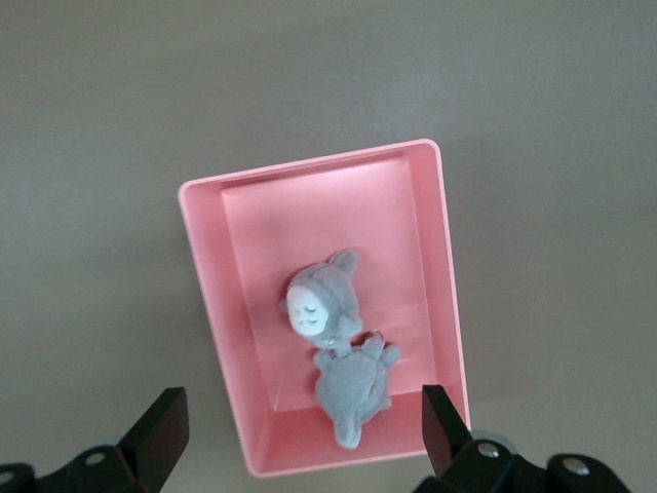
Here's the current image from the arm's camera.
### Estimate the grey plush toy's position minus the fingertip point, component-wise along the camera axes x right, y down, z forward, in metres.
(0.014, 0.047, 0.276)

